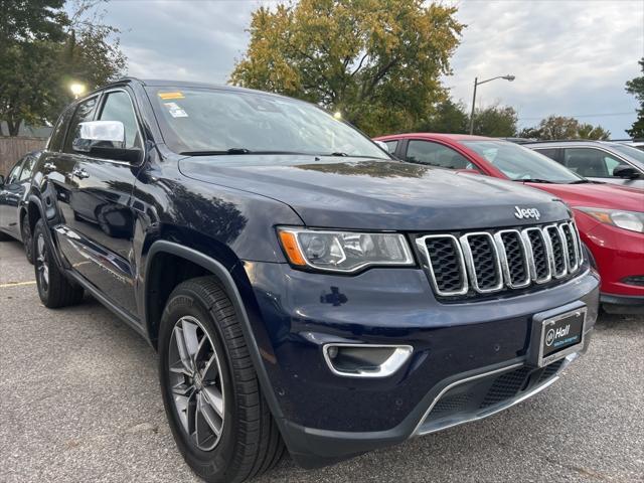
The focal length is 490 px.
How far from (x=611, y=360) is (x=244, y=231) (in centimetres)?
288

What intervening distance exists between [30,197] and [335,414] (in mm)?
3970

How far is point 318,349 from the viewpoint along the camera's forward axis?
1497 mm

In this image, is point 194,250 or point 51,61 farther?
point 51,61

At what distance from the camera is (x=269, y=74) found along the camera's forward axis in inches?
918

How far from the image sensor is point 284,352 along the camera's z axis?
1.53 m

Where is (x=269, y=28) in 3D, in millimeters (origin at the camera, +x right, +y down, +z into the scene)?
(-2623, -10566, 24359)

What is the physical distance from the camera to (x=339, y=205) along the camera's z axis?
167 cm

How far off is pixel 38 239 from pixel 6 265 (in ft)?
7.76

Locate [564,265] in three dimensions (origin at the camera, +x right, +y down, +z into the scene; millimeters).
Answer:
(1044, 102, 2117)

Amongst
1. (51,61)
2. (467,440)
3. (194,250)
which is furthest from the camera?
(51,61)

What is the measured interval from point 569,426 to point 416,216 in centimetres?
159

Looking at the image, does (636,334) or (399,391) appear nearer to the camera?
(399,391)

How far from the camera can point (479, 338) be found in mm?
1608

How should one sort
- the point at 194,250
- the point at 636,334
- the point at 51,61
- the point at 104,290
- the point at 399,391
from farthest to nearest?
the point at 51,61
the point at 636,334
the point at 104,290
the point at 194,250
the point at 399,391

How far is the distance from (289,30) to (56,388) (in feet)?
79.0

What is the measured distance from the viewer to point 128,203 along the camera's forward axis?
2439 mm

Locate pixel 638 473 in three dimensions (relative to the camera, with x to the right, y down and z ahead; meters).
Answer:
(1.35, 0.99, 2.10)

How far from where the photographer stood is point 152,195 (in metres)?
2.23

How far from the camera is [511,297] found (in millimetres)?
1781

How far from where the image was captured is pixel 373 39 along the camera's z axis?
23844 mm

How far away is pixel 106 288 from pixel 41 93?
83.5ft

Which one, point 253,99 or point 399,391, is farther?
point 253,99
